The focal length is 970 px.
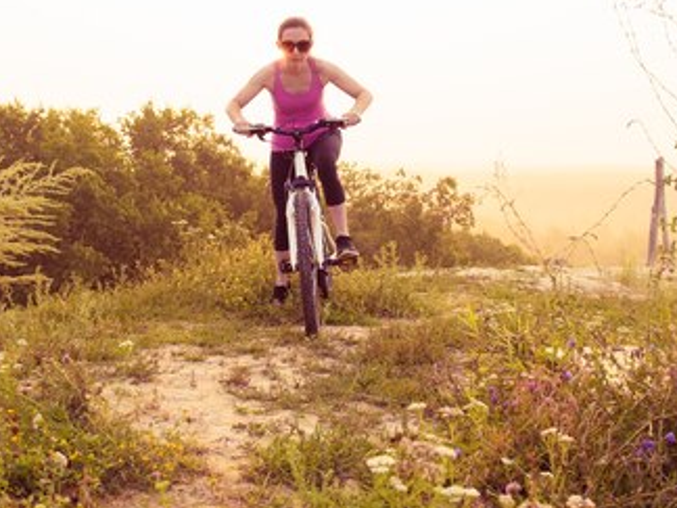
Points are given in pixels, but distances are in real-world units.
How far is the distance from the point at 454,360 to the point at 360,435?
7.14 ft

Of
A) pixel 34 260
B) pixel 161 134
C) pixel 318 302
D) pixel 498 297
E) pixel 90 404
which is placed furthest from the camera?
pixel 161 134

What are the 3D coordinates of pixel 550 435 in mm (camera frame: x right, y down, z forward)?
(849, 729, 3920)

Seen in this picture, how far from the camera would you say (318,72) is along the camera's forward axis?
26.5 feet

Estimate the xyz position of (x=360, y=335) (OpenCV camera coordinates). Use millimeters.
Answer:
(178, 671, 7979)

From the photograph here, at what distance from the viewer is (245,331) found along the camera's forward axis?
8.34 m

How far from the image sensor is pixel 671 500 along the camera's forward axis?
3.30 metres

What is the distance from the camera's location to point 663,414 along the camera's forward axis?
379cm

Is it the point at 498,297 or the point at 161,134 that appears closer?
the point at 498,297

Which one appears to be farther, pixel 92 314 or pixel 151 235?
pixel 151 235

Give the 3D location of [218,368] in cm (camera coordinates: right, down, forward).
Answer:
(-86, 82, 686)

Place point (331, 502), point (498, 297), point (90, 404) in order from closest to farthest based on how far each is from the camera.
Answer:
point (331, 502) < point (90, 404) < point (498, 297)

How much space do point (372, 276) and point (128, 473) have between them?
551 cm

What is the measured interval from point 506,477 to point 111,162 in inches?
446

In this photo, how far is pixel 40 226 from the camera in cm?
1354

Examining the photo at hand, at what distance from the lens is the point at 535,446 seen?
4.10m

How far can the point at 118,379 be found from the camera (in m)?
6.38

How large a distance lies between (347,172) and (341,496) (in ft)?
49.3

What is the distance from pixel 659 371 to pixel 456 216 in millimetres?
14469

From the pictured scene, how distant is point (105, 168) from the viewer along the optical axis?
14.2 meters

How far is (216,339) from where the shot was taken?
7913mm

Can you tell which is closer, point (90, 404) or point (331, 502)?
point (331, 502)

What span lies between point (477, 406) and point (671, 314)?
1.76 metres
